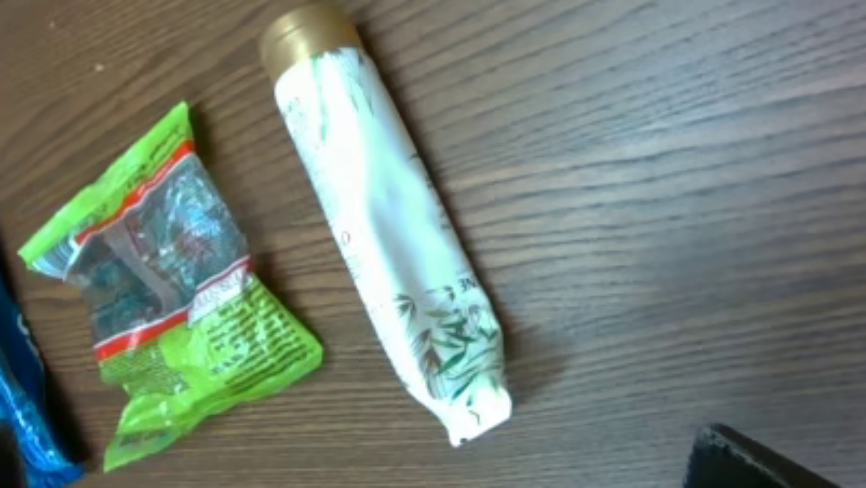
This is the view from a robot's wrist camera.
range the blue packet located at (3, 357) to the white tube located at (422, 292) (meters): 0.30
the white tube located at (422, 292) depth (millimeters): 299
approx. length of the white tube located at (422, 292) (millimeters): 200
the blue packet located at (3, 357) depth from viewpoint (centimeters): 45
